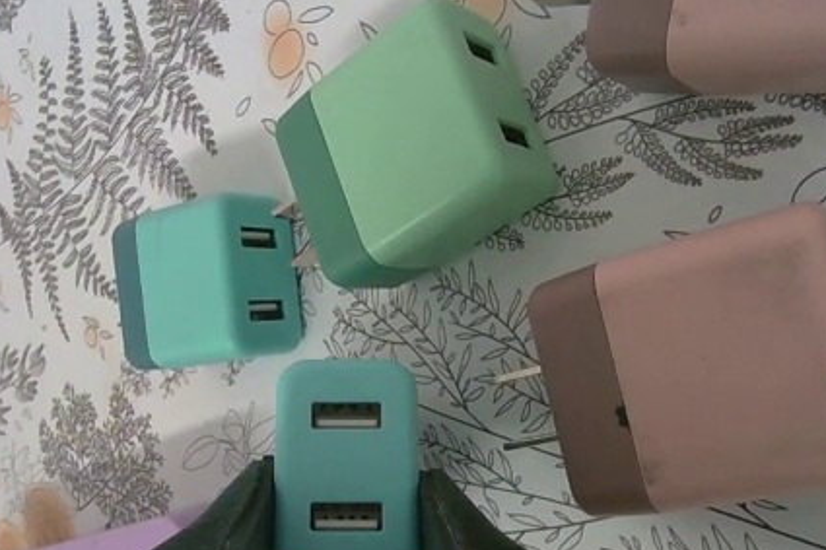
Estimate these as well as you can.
Question: Which way, right or left, should the robot turn its wrist to bring the teal socket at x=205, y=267 to the middle of the picture?
Answer: Left

Question: With y measured upward from the image's bottom edge, which of the teal socket or the teal two-port charger cube at x=416, y=154 comes first when sorting by y descending?
Answer: The teal two-port charger cube

Question: Viewing this photo on a small screen that starts at the top and scrolls down, which of the teal two-port charger cube at x=416, y=154 or the teal socket comes into view last?
Answer: The teal socket

Question: If the teal socket gets towed away from the middle of the image, which side goes last, left or right?
Answer: Right

